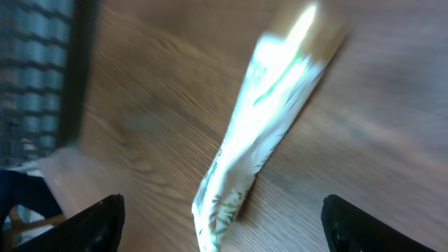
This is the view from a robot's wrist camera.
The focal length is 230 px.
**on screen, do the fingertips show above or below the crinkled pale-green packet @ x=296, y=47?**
Below.

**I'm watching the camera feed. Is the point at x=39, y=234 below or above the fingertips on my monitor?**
Below.

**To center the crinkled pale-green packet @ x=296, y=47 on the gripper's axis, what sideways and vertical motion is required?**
4.6 cm to the right / 5.6 cm up.

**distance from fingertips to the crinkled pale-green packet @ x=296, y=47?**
About 10.5 cm.

